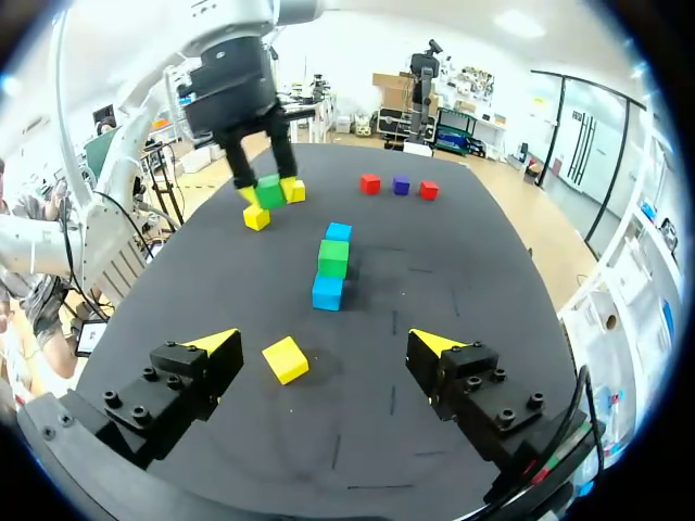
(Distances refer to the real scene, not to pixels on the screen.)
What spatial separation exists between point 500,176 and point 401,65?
2546 millimetres

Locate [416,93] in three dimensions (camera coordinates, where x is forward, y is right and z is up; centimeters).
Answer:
(203.0, 95.6, 180.9)

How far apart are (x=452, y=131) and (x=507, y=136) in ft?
5.095

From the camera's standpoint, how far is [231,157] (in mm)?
212

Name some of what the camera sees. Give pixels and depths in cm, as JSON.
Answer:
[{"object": "purple cube", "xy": [402, 186], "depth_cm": 44.4}]

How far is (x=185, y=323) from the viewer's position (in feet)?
0.743

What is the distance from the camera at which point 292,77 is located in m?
3.241

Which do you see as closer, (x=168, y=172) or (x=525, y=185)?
(x=168, y=172)

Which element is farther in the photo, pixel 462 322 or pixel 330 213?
pixel 330 213

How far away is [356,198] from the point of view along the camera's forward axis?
0.439 meters

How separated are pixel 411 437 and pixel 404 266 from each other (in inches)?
8.68

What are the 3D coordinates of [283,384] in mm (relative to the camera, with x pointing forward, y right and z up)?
(188, -46, -125)

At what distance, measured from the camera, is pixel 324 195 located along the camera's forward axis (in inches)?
17.37

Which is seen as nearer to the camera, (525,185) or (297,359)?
(297,359)

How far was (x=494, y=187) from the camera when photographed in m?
2.398

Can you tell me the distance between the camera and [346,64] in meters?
3.059

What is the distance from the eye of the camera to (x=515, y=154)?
11.150 feet

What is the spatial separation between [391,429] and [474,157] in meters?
4.360
